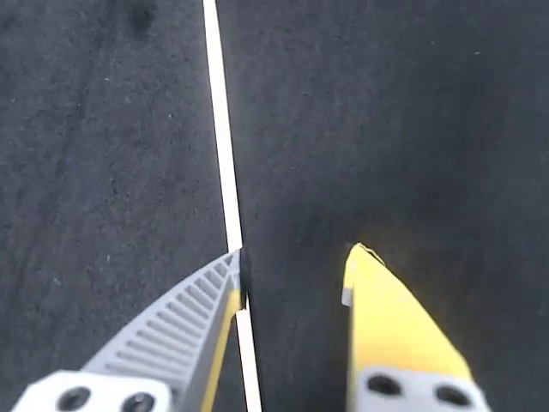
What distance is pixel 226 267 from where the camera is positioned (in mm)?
118

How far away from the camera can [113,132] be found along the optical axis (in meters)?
0.154

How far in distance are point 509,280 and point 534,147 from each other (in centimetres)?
6.3

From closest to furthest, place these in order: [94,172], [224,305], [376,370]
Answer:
[376,370], [224,305], [94,172]

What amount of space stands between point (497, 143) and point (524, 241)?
0.049 metres

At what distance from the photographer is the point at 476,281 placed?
181mm

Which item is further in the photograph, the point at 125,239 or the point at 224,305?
the point at 125,239

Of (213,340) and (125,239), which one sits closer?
(213,340)

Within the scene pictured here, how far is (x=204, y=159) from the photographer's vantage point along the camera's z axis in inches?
6.28

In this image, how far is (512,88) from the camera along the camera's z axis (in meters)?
0.174

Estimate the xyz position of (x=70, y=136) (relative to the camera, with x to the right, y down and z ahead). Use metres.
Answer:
(-0.076, -0.025, 0.152)

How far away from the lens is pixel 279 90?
16.0 cm

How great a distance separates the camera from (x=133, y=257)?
0.520ft

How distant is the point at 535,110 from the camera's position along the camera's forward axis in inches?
6.94

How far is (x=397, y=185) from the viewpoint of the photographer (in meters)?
0.171

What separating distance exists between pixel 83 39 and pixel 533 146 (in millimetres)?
197

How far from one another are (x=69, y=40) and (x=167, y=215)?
76mm

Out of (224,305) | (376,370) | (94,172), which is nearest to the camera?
(376,370)

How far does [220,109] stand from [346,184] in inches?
2.43

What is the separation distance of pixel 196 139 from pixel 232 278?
2.64 inches

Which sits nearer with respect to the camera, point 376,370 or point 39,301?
point 376,370

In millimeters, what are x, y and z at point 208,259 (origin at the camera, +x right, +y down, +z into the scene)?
(-24, 24, 163)

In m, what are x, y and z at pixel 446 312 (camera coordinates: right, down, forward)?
(0.083, 0.051, 0.180)
